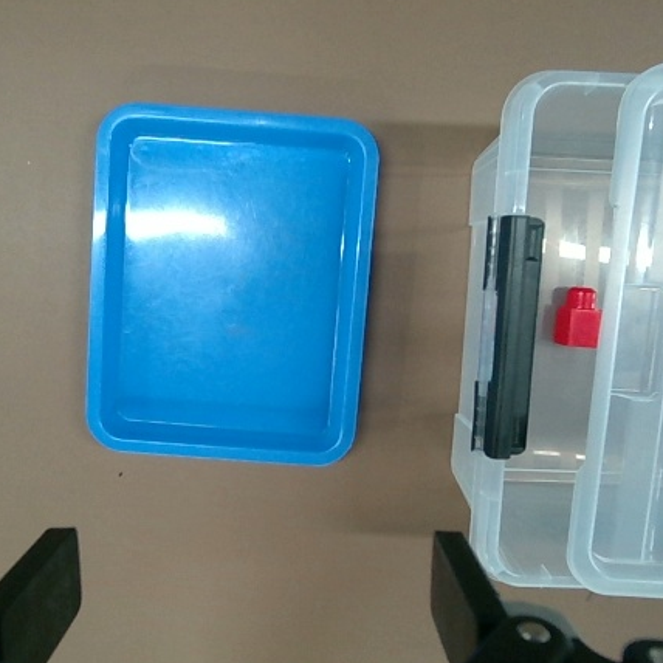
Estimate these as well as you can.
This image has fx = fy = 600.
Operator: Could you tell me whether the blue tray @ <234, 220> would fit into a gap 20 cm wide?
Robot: no
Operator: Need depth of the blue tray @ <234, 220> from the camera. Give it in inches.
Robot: Its depth is about 23.2 in.
